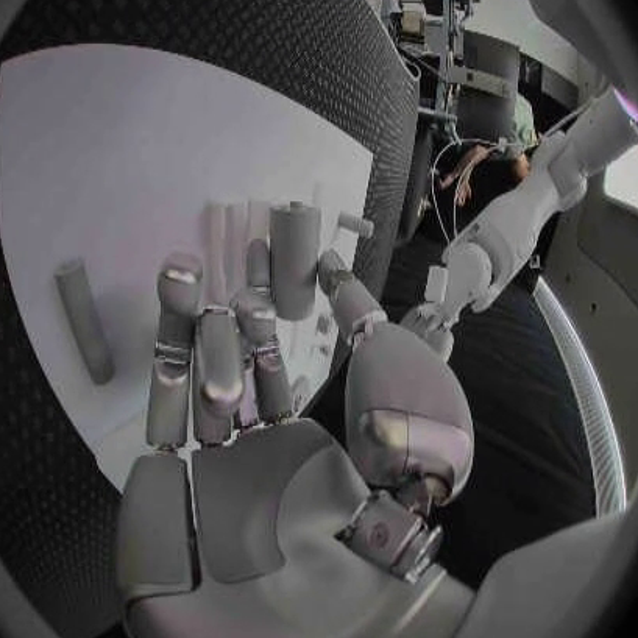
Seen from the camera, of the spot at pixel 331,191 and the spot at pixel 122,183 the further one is the spot at pixel 331,191.
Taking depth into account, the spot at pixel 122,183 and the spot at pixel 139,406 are 11 centimeters apart.
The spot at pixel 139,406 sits 10 centimeters from the camera.
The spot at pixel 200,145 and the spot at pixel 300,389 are 29 centimeters apart.
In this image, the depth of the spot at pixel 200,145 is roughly 8 centimeters.
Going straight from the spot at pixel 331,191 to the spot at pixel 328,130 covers 5 centimeters.
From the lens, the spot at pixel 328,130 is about 17 centimeters away.
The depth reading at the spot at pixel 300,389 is 32 centimeters.
